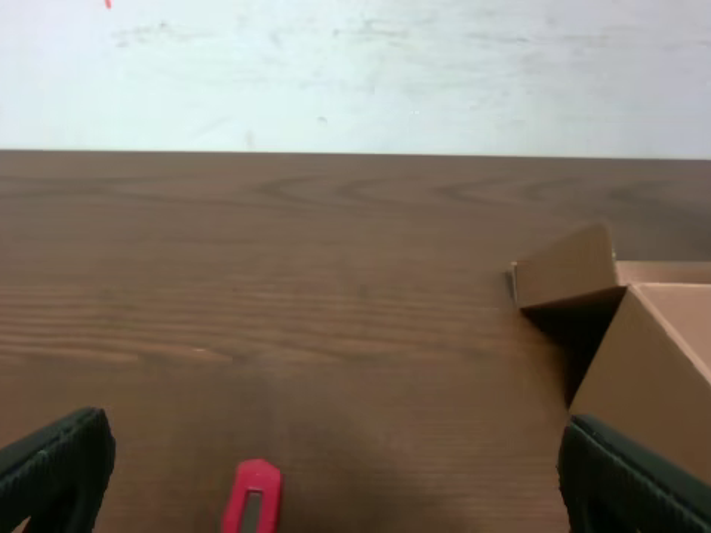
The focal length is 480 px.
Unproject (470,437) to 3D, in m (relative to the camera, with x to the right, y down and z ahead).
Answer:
(0.067, 0.101, 0.286)

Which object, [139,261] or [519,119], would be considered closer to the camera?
[139,261]

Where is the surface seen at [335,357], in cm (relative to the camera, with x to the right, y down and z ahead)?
(-1.4, 6.2, 33.0)

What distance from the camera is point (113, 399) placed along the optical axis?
290 millimetres

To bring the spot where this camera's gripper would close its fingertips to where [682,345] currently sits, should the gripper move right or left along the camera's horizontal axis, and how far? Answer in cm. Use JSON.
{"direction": "right", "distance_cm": 14.8}

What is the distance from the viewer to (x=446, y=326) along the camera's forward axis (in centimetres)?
36.2

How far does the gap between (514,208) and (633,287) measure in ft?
0.921

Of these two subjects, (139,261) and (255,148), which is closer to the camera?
(139,261)

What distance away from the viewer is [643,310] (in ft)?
0.767

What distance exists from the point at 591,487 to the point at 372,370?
0.242m

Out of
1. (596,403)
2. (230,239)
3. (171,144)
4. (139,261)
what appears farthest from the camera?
(171,144)

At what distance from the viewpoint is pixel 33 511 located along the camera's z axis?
7.4 centimetres

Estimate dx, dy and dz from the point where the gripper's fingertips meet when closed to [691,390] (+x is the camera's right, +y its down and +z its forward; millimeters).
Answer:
(147, 18, 113)

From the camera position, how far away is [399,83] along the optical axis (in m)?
0.552

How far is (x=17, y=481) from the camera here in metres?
0.070

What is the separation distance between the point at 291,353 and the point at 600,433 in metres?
0.262

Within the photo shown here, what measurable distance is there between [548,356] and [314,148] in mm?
371

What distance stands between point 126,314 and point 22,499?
30.3cm

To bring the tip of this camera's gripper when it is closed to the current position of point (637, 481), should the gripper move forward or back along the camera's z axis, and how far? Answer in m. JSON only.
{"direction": "back", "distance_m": 0.022}

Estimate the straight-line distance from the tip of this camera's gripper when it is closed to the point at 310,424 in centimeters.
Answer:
20.1

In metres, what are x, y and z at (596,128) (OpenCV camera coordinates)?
(0.294, -0.170, 0.601)

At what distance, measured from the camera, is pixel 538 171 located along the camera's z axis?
59.2 cm

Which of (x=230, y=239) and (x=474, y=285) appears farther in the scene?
(x=230, y=239)

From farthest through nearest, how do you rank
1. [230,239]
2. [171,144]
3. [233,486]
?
[171,144]
[230,239]
[233,486]

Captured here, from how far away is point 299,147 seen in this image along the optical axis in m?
0.587

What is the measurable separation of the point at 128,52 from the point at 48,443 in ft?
1.797

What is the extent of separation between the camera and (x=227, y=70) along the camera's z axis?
531mm
